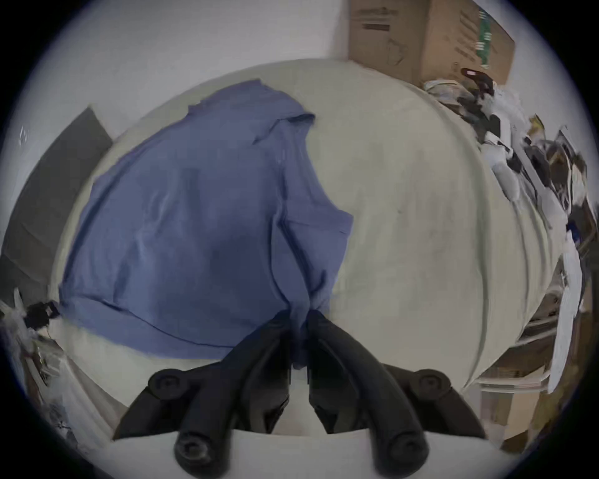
Of the pair point (231, 137) and point (402, 105), the one farther out is point (402, 105).
The range from the camera to point (154, 251) is 15.3 centimeters.
For point (401, 192) versus point (385, 133), closer to the camera is point (401, 192).
Point (376, 214) is at a depth of 15.4 centimeters.
By my estimate, point (306, 188) is 16.0 centimeters from the camera.
